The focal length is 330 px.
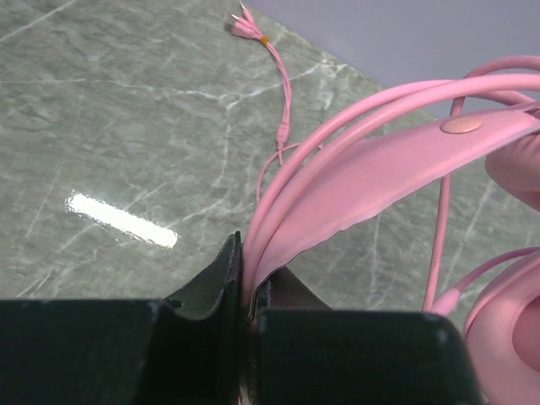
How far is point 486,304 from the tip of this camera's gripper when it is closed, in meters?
0.14

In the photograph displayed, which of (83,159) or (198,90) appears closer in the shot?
(83,159)

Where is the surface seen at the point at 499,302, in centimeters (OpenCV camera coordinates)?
(12.8, 5.4, 18.2)

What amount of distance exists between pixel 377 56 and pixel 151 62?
311 mm

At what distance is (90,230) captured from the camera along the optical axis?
0.36 metres

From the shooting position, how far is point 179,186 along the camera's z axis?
394 mm

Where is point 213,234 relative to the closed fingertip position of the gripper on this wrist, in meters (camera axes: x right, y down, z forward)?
(-0.061, 0.019, 0.248)

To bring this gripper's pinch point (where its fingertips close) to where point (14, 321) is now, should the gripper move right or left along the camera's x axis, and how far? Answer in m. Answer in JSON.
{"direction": "left", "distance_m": 0.021}

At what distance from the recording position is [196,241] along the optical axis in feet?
1.28

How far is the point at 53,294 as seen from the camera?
0.34m

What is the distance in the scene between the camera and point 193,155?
406 millimetres

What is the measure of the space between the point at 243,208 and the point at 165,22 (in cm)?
26.2

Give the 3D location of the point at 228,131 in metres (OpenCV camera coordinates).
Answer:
(-0.052, -0.094, 0.424)

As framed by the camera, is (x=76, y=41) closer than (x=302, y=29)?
Yes

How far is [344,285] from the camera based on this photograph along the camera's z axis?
0.44 metres

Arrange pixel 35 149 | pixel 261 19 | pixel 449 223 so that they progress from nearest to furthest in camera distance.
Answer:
pixel 35 149, pixel 261 19, pixel 449 223

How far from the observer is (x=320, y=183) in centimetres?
10.4

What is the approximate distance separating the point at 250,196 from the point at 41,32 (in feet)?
1.00

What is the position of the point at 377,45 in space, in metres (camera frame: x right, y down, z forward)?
(0.151, -0.221, 0.454)

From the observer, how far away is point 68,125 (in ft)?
1.21

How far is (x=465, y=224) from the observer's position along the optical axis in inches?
20.39

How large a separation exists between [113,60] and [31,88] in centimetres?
9.4

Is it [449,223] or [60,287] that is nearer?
[60,287]

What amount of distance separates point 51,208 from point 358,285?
1.244 feet

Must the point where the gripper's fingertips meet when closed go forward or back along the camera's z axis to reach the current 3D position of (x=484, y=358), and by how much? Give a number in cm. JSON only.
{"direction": "forward", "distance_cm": 2.5}

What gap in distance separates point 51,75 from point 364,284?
1.517 feet

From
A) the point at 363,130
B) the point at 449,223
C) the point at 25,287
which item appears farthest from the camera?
the point at 449,223
